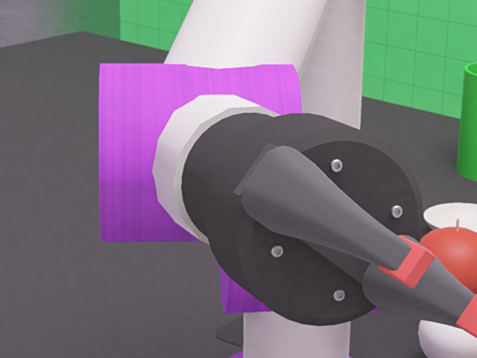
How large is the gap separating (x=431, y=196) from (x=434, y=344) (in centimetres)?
41.3

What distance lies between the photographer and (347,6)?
81.8 centimetres

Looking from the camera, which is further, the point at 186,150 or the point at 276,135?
the point at 186,150

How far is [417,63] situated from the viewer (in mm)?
1796

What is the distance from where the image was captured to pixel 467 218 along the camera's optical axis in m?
1.307

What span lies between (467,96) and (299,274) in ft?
3.004

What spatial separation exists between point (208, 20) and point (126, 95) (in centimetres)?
7.6

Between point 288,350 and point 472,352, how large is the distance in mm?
176

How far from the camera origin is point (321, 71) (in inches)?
32.36

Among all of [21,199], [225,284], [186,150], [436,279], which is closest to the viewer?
[436,279]

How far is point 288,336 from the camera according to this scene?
2.866ft

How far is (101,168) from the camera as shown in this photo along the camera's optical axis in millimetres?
661

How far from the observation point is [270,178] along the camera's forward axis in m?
0.516

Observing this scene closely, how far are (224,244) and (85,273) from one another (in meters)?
0.641

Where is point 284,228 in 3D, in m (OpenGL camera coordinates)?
(0.017, -0.018, -0.513)

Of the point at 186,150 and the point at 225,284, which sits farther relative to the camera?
the point at 225,284

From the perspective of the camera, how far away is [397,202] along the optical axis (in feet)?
1.822

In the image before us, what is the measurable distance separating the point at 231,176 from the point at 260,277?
4.4 centimetres

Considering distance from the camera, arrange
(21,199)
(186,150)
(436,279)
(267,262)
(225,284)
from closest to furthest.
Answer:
1. (436,279)
2. (267,262)
3. (186,150)
4. (225,284)
5. (21,199)

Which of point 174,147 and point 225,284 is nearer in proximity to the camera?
point 174,147

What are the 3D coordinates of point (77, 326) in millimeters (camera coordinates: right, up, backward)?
(-126, -115, -1079)

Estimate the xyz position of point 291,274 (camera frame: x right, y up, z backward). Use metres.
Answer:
(0.021, -0.038, -0.545)

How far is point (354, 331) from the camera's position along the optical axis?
1078 mm
